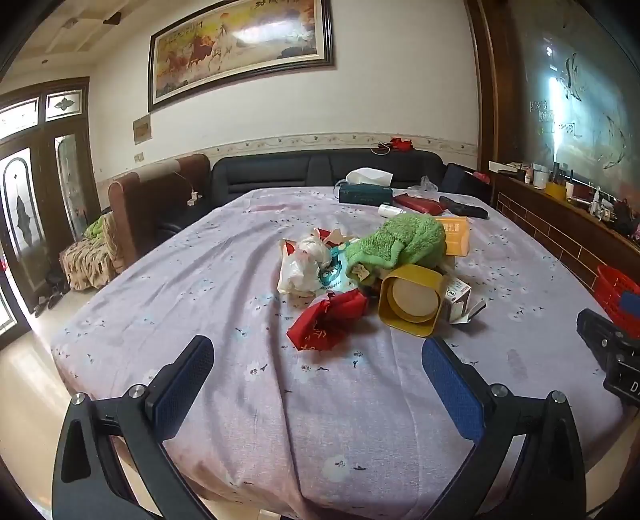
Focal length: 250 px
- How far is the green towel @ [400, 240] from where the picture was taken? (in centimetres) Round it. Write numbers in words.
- twenty-four centimetres
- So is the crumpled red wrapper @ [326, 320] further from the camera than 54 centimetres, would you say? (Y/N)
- N
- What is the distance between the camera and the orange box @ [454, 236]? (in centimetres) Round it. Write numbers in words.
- twenty-seven centimetres
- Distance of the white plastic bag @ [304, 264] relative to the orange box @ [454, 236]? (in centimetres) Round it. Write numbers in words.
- nineteen centimetres
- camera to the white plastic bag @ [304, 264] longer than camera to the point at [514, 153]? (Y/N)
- N
